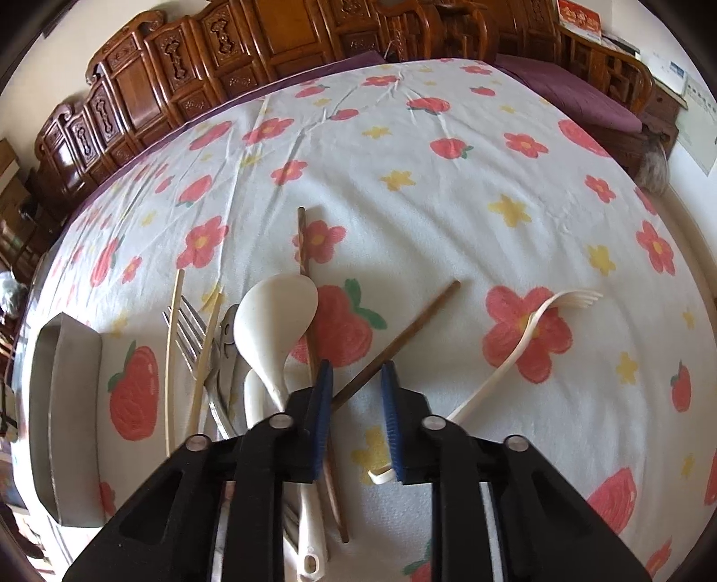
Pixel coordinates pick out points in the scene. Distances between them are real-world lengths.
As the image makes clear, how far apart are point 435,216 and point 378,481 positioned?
0.151m

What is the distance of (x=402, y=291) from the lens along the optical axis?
146 mm

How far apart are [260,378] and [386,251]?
9.9cm

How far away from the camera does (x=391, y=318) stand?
14.0 cm

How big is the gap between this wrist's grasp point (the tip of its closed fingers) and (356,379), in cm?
0.2

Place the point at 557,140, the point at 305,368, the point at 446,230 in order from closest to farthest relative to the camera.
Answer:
the point at 305,368 < the point at 446,230 < the point at 557,140

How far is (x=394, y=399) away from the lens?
0.091 meters

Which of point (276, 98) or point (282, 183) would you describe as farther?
point (276, 98)

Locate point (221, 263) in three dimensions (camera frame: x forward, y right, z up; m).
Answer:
(0.183, -0.099, 0.028)

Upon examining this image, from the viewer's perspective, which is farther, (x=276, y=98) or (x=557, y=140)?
(x=276, y=98)

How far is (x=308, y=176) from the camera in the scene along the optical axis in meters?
0.209

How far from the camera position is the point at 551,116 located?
0.689ft

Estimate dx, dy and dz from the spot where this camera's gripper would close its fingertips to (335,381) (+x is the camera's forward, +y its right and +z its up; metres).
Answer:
(0.002, -0.011, -0.002)

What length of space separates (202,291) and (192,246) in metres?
0.055

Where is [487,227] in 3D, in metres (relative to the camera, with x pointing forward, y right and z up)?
(0.154, 0.081, 0.047)

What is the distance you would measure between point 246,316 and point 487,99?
1.132ft

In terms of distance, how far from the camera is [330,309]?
149mm

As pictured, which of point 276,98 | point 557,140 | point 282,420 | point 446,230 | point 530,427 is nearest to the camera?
point 282,420

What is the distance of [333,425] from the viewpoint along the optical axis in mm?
121

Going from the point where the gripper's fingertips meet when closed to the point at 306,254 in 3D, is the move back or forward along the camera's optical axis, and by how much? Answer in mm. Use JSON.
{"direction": "forward", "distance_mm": 41}

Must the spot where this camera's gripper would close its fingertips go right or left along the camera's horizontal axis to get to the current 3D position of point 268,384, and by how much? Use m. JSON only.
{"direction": "left", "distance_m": 0.042}

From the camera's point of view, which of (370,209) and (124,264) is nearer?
(370,209)

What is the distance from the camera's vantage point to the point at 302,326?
0.442ft

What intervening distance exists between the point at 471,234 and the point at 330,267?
0.088 metres

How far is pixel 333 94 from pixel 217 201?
22.4 cm

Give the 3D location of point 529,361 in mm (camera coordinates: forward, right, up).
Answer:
(115, 86, -29)

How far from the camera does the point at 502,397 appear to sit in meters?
0.111
